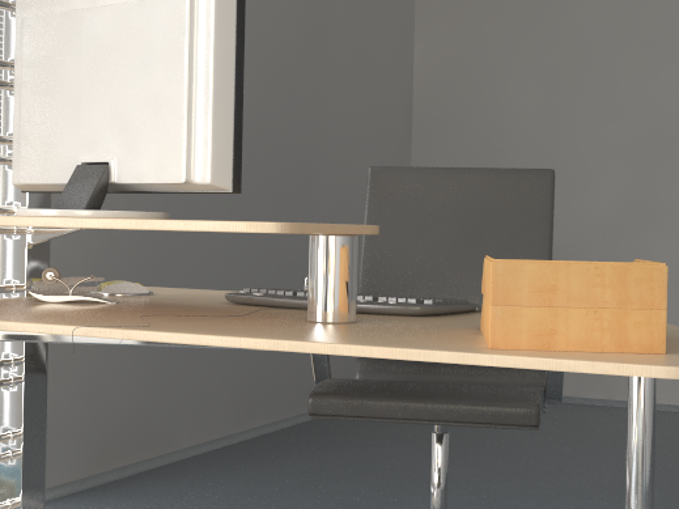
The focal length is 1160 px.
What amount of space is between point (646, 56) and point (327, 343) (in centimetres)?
472

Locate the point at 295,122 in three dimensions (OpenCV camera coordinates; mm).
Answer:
(-197, -588, 5170)

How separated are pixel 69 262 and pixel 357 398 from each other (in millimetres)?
1686

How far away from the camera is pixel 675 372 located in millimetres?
1336

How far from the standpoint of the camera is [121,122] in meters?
1.89

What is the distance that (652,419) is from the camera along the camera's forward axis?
171 centimetres

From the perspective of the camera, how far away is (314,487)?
3956mm

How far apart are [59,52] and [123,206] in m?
2.11

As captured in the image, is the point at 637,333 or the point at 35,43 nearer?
the point at 637,333

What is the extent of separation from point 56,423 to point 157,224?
90.9 inches

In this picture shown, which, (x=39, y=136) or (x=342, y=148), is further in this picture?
(x=342, y=148)

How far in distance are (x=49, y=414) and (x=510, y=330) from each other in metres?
2.57

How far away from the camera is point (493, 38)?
6.19 meters

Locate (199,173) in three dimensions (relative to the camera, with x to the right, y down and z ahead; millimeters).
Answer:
(-216, -125, 1799)

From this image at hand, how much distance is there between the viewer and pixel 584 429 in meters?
5.20

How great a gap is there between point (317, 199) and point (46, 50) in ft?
11.2

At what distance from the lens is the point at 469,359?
144 centimetres

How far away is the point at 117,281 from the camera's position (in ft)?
8.26

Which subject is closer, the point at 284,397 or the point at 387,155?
the point at 284,397

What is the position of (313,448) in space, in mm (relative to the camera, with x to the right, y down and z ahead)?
(-104, 774, 4658)

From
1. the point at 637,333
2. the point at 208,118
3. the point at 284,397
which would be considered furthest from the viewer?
the point at 284,397

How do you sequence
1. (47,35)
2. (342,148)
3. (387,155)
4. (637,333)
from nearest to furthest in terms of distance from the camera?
1. (637,333)
2. (47,35)
3. (342,148)
4. (387,155)

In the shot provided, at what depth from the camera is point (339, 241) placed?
6.01ft
